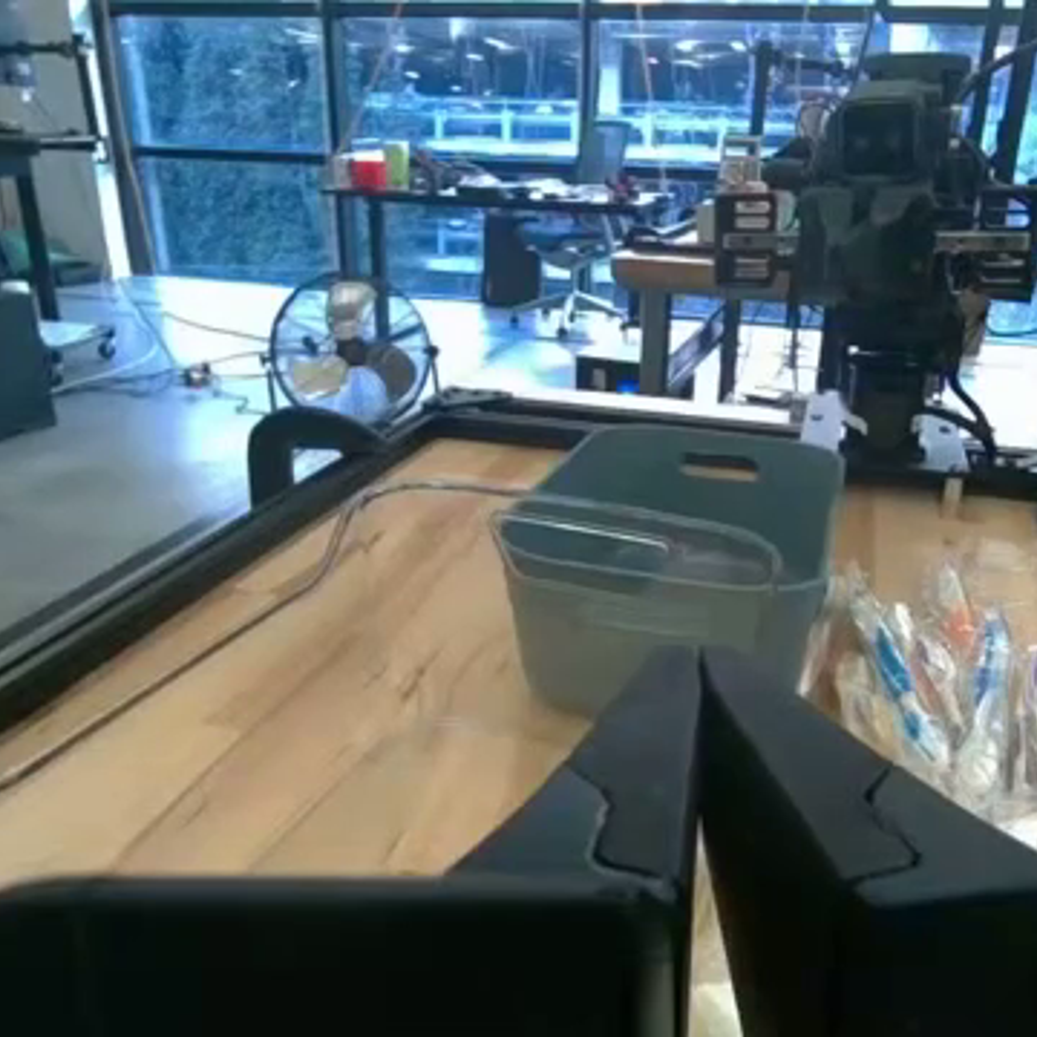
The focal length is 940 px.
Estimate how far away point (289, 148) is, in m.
4.69
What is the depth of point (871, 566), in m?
0.57
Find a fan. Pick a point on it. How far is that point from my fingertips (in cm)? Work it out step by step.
Where the fingertips would meet: at (709, 690), depth ≈ 11.0 cm
Fan: at (349, 370), depth ≈ 349.1 cm
Ahead = object depth − fingertip depth = 349.1 − 11.0 = 338.1 cm
Right of the fingertips ≈ -103.1 cm
Down from the fingertips ≈ -60.9 cm
Total distance = √(ahead² + right² + down²) = √(338.1² + (-103.1)² + (-60.9)²) = 358.7 cm
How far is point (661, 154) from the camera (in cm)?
429.8
